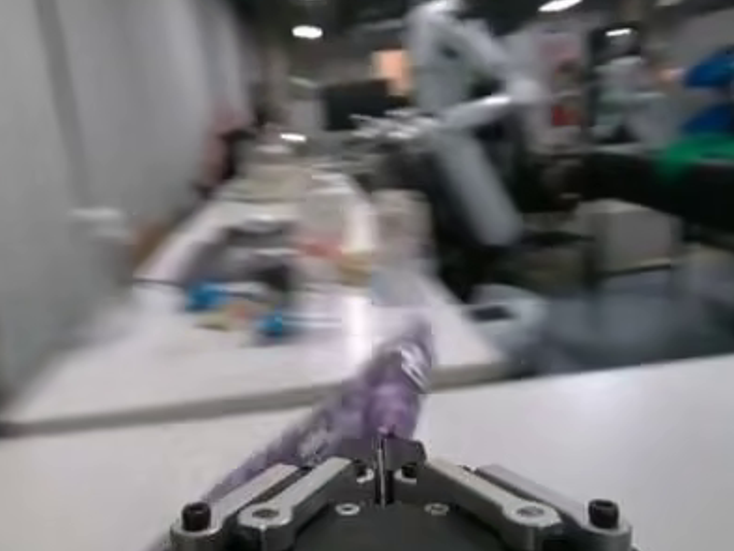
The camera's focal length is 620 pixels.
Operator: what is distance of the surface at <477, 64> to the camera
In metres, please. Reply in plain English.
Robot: Estimated at 2.07 meters.
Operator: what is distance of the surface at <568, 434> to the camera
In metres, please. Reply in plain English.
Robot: Estimated at 0.57 meters.
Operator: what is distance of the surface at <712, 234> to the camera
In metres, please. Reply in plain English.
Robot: Estimated at 3.00 meters.
